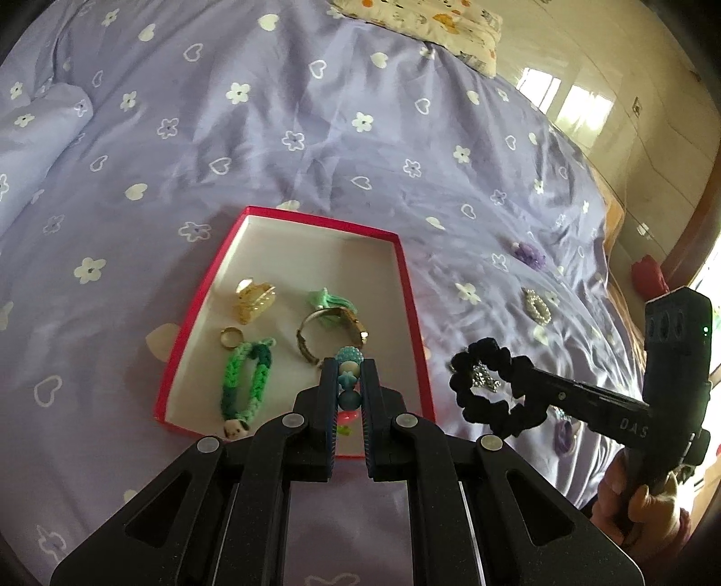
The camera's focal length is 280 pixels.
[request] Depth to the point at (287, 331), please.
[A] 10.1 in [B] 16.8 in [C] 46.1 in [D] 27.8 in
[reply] A
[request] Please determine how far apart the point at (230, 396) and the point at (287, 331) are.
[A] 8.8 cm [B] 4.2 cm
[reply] A
